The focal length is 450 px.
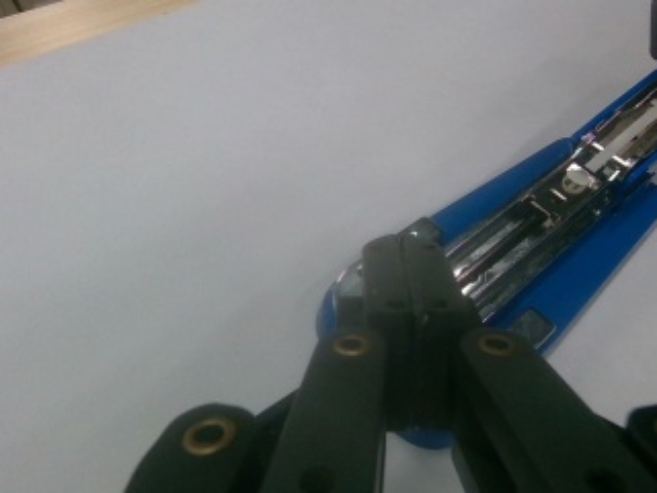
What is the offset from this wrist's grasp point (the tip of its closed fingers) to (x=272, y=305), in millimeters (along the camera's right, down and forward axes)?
(-35, 12, 35)

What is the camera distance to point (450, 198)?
174mm

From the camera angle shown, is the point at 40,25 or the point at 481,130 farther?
the point at 40,25

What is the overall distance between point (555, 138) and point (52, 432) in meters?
0.215

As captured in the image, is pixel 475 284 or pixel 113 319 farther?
pixel 113 319

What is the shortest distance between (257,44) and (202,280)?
14.9cm

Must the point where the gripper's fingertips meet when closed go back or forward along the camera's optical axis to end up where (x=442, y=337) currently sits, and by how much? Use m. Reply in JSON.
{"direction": "back", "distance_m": 0.039}

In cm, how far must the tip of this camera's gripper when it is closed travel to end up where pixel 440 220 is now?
4.1

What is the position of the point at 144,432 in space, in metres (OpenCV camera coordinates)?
(-0.051, 0.051, 0.126)

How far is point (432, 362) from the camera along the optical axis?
0.245 ft

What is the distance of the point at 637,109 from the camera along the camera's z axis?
0.154 m

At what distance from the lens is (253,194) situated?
0.177m

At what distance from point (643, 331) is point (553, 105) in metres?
0.118

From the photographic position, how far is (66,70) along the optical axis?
229 mm

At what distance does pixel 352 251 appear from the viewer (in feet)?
0.524

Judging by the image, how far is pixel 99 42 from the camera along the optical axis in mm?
245

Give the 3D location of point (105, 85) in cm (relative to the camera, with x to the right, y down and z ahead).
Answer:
(-10.8, -7.8, 22.2)

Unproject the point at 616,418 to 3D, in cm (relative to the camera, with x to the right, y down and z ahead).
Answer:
(8.2, 4.9, 12.1)

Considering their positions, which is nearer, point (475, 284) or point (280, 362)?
point (475, 284)

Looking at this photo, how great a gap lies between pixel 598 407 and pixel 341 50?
20.3 cm

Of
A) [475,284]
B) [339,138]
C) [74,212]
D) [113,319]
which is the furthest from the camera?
[339,138]

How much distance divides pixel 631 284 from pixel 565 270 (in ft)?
0.101

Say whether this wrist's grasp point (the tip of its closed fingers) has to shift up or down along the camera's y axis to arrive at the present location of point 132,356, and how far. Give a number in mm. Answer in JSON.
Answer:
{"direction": "down", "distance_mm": 26}

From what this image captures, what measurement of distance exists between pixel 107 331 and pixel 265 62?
0.506ft

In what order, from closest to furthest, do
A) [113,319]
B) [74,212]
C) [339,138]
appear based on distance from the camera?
[113,319]
[74,212]
[339,138]

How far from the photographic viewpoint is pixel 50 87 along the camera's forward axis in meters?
0.222

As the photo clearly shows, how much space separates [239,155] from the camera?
0.191 m
